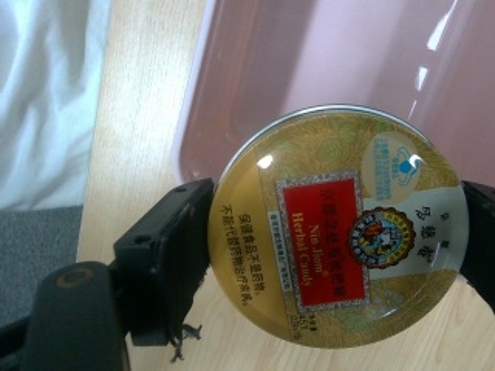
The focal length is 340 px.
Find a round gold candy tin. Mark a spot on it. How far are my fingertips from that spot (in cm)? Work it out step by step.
Where the fingertips would meet: pixel (326, 204), depth ~ 11.2 cm
Round gold candy tin: pixel (341, 228), depth ~ 8.4 cm
Ahead = object depth - fingertip depth = 8.4 - 11.2 = -2.8 cm
Right of the fingertips ~ 0.1 cm
Down from the fingertips ~ 0.4 cm
Distance = sqrt(ahead**2 + right**2 + down**2) = sqrt((-2.8)**2 + 0.1**2 + 0.4**2) = 2.8 cm
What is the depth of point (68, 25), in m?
0.223
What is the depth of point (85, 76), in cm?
24.5
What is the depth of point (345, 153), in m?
0.079
